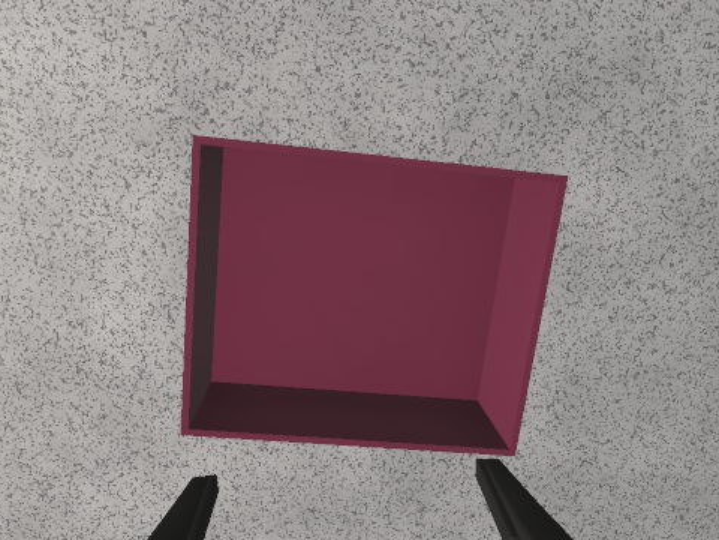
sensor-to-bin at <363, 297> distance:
11.7 inches
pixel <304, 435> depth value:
10.0 inches
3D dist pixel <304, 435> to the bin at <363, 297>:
3.3 inches
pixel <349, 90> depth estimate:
10.9 inches
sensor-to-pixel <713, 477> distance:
13.6 inches
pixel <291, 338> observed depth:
11.8 inches
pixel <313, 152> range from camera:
8.9 inches
